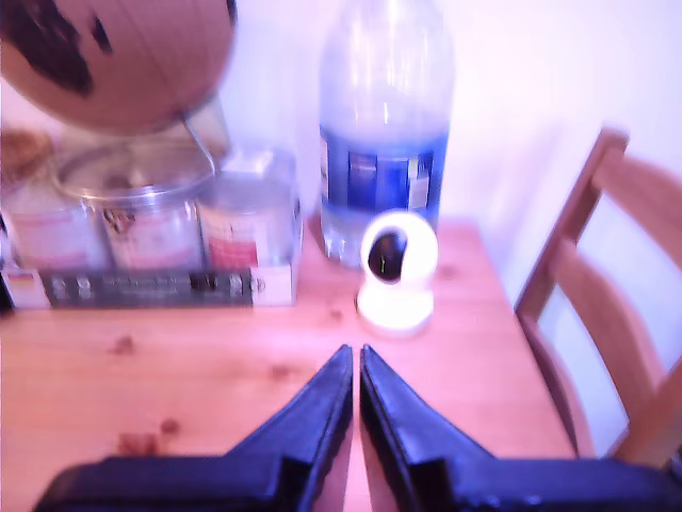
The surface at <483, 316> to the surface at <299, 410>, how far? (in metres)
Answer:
approximately 0.475 metres
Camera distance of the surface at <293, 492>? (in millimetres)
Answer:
approximately 63 millimetres
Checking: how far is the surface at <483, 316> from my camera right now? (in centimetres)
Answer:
approximately 54.0 centimetres
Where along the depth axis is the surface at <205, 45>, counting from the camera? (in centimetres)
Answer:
approximately 45.4 centimetres
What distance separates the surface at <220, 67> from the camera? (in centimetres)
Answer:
approximately 48.7 centimetres
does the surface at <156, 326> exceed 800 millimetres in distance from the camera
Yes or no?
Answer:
no
